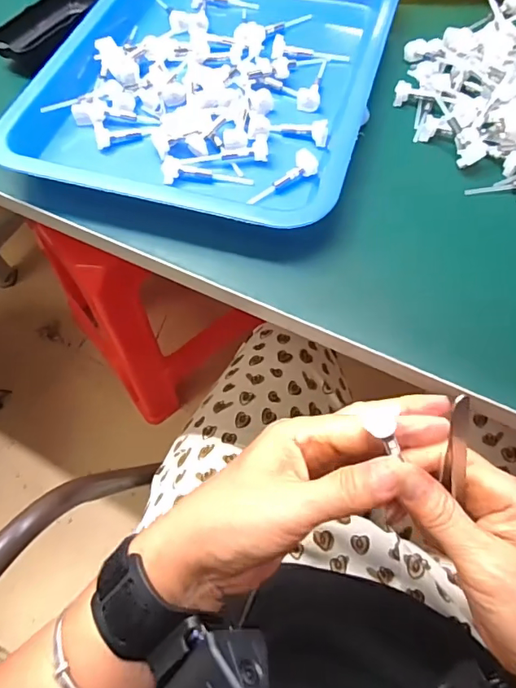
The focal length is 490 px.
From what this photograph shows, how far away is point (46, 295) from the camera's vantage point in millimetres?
1186

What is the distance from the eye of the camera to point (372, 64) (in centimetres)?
36.1

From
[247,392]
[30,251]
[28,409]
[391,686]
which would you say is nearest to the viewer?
[391,686]

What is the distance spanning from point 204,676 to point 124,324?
0.563 metres

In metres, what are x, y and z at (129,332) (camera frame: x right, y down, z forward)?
(-0.200, -0.021, 0.755)

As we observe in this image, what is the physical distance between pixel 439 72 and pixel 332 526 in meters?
0.398

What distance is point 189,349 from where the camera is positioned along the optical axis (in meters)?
0.962

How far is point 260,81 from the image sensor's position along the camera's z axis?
0.386m

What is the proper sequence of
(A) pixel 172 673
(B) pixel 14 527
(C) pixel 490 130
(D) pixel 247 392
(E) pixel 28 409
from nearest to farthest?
(A) pixel 172 673, (C) pixel 490 130, (B) pixel 14 527, (D) pixel 247 392, (E) pixel 28 409

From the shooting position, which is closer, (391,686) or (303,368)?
(391,686)

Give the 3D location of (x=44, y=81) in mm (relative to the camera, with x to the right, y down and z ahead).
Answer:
(-174, -214, 371)

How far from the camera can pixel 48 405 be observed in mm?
1073

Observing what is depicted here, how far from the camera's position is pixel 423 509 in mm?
248

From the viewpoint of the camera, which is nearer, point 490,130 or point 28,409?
point 490,130

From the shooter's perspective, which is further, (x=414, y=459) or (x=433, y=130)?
(x=433, y=130)

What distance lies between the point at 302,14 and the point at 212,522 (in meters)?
0.451

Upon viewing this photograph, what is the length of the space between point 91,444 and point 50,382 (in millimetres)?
167

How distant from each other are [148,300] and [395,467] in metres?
0.897

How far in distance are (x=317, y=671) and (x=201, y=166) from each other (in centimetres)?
34.0

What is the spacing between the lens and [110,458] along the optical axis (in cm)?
108.2

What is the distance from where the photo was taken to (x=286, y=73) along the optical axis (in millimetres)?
386

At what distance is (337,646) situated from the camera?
13.14 inches

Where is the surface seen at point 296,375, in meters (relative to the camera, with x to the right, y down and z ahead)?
(0.043, 0.033, 0.557)
